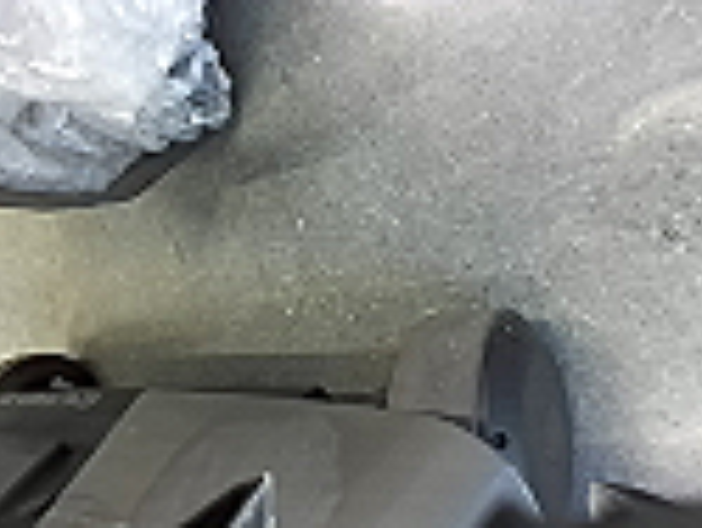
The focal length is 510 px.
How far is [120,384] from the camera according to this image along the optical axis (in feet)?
2.10

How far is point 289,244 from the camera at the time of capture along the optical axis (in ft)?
1.45

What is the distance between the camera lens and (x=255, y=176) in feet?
1.46

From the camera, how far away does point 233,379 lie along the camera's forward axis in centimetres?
51.7

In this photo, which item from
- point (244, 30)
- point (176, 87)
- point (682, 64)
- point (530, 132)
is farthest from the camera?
point (244, 30)

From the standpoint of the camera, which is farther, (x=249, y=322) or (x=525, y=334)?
(x=249, y=322)

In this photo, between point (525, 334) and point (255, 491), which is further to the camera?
point (525, 334)

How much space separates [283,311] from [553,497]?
10.33 inches

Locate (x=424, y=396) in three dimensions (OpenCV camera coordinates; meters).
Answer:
(0.035, 0.064, 0.245)

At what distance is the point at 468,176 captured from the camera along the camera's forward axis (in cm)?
34.2

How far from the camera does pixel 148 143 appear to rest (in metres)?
0.40

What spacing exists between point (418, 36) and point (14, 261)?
2.207 feet

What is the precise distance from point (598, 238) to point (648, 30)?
0.12m

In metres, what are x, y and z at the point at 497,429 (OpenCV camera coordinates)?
(0.068, 0.077, 0.233)

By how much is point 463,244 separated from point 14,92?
1.025 feet

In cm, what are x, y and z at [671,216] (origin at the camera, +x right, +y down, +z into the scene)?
(18.1, -2.7, 28.3)

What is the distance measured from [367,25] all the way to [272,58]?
0.09 m

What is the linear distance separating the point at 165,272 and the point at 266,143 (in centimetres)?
20.2

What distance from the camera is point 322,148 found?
40.2 centimetres

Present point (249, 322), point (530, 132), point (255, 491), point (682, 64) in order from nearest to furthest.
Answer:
1. point (255, 491)
2. point (682, 64)
3. point (530, 132)
4. point (249, 322)

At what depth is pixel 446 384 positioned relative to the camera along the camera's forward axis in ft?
0.80

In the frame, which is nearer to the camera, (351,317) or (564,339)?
(564,339)

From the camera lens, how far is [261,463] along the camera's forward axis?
21.0 cm
